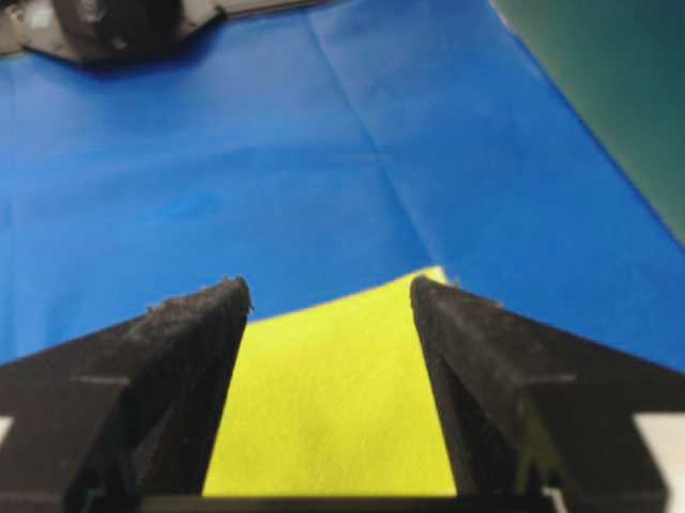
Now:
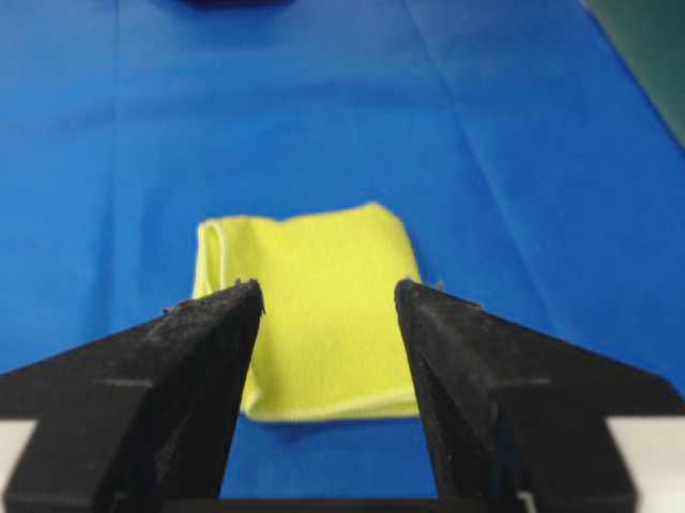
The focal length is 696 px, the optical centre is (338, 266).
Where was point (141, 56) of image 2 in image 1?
[40, 138]
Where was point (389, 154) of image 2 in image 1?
[311, 220]
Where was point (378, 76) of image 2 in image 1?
[296, 132]
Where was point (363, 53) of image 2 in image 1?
[279, 108]
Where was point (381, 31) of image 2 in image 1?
[297, 80]
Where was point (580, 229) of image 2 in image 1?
[523, 283]
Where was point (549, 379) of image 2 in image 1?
on the gripper
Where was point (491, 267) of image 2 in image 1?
hidden
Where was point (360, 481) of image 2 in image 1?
out of view
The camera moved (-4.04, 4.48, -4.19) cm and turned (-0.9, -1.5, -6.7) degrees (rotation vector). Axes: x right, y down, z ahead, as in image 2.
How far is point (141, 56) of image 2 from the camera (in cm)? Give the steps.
In image 1: (40, 138)
Lens distortion: small
Without the rotation = (40, 138) rotated by (0.9, 1.5, 6.7) degrees = (78, 95)
Parallax in x = 78 - 141 = -63 px
Pixels from centre = 78 - 338 = -260 px
Depth = (focal length × move right - pixels from centre × move ahead) / parallax = (696 × (-4.04) - (-260) × (-4.19)) / (-63) = (-2811.84 - 1089.4) / (-63) = -3901.24 / (-63) = 61.9 cm
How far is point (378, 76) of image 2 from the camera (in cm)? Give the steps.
In image 1: (296, 132)
Lens distortion: small
Without the rotation = (296, 132) rotated by (0.9, 1.5, 6.7) degrees = (331, 118)
Parallax in x = 331 - 378 = -47 px
Pixels from centre = 331 - 338 = -7 px
Depth = (focal length × move right - pixels from centre × move ahead) / parallax = (696 × (-4.04) - (-7) × (-4.19)) / (-47) = (-2811.84 - 29.33) / (-47) = -2841.17 / (-47) = 60.5 cm
